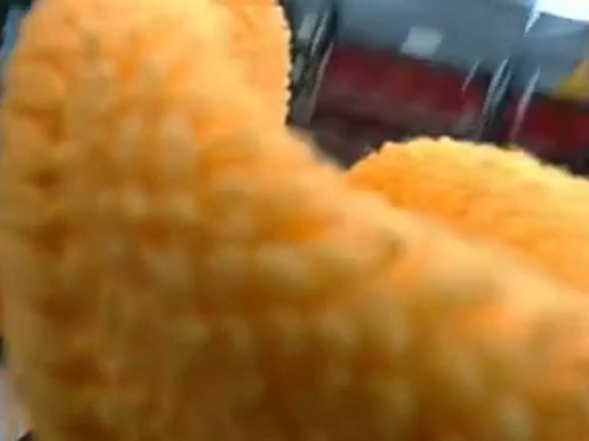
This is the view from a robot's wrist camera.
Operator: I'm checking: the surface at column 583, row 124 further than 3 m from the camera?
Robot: yes
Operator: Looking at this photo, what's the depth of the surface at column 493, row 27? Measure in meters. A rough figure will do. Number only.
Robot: 4.4
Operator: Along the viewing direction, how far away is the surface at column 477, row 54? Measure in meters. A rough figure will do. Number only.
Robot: 4.4
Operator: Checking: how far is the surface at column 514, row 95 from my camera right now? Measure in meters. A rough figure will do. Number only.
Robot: 4.5
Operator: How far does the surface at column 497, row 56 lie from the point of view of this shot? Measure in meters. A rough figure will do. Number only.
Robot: 4.4
